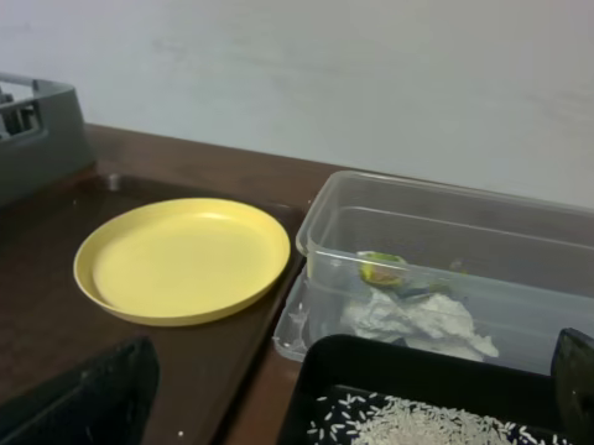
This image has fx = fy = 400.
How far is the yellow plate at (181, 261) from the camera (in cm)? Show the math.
True span ≈ 18.1 cm
Opposite edges: (74, 262), (286, 262)
Span in pixels = 286 − 74 = 212 px
Distance = focal length × true span / span in pixels = 400 × 18.1 / 212 = 34.2 cm
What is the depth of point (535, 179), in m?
0.569
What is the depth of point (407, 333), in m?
0.282
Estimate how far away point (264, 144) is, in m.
0.632
